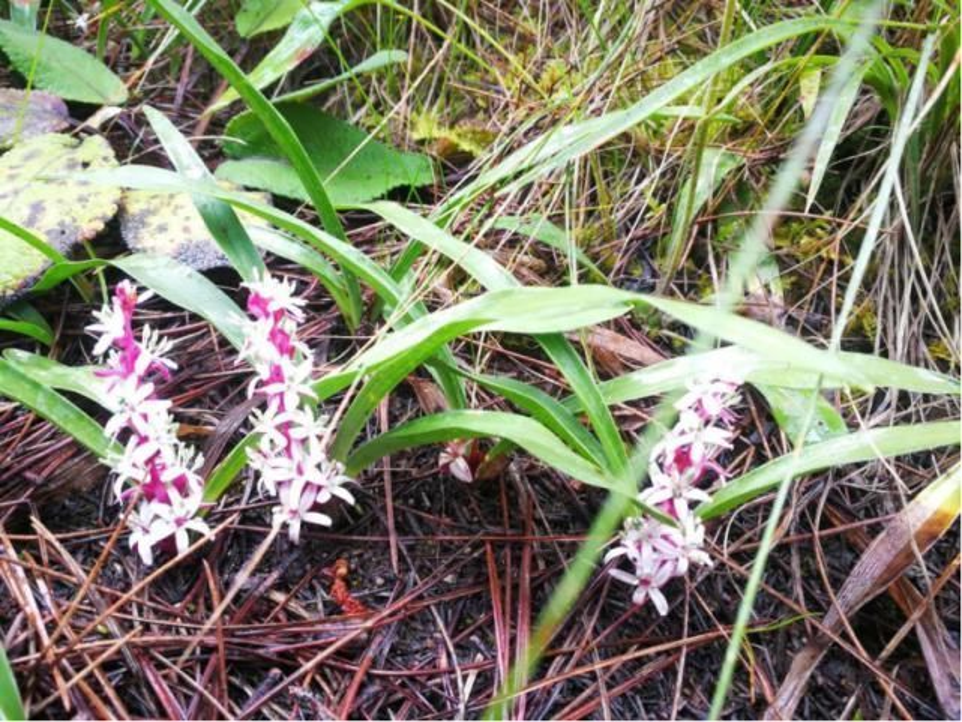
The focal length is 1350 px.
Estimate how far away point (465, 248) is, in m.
0.468
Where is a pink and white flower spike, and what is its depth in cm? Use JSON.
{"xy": [147, 431], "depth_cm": 42.7}
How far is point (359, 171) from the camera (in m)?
0.575
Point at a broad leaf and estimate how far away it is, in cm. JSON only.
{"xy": [476, 430], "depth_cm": 42.5}
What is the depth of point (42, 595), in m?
0.442
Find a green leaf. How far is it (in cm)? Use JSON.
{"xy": [637, 113], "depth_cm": 46.8}
